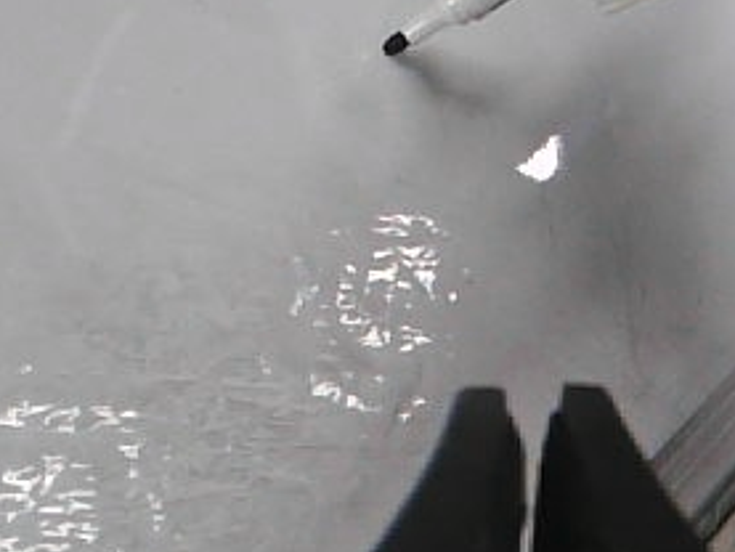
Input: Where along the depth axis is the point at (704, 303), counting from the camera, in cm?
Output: 38.8
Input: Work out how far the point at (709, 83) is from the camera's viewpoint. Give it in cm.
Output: 41.8
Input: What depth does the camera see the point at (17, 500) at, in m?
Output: 0.272
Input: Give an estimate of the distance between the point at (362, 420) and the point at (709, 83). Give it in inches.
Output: 7.1
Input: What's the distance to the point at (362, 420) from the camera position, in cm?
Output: 31.6
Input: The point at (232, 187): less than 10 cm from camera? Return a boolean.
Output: False
